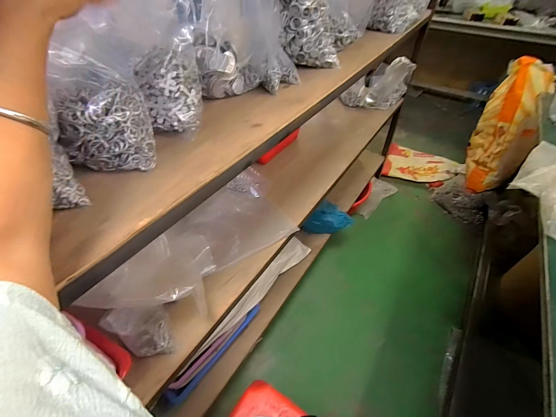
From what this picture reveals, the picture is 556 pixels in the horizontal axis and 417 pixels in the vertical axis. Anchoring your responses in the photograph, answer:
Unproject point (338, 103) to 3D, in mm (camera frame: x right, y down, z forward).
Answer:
(313, -546, 1407)

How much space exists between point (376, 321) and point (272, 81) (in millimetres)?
1128

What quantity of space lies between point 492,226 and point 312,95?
1.46 meters

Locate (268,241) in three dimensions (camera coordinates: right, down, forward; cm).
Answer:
(-2.6, 9.4, 76.0)

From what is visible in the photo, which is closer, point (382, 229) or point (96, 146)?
point (96, 146)

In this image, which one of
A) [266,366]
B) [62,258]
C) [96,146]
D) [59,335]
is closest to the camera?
[59,335]

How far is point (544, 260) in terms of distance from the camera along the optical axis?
23.59 inches

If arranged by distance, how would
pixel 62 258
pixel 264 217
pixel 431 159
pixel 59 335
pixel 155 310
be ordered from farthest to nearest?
pixel 431 159 → pixel 264 217 → pixel 155 310 → pixel 62 258 → pixel 59 335

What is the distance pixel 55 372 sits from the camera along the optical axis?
0.16 meters

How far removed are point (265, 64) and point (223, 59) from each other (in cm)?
10.1

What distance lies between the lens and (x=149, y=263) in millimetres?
568

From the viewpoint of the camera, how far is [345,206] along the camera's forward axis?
1428 mm

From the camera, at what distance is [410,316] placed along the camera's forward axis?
122.0 cm

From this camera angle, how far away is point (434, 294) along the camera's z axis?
49.36 inches

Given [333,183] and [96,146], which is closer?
[96,146]

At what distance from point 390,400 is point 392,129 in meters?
1.34

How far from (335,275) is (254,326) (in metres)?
0.57

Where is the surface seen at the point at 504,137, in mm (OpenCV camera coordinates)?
(1202, -377, 1438)

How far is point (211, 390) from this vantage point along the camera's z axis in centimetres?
83.4

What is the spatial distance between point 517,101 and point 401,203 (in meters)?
0.76

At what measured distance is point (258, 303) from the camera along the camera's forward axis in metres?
0.97

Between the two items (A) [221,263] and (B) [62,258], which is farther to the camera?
(A) [221,263]

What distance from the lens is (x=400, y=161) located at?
6.569ft
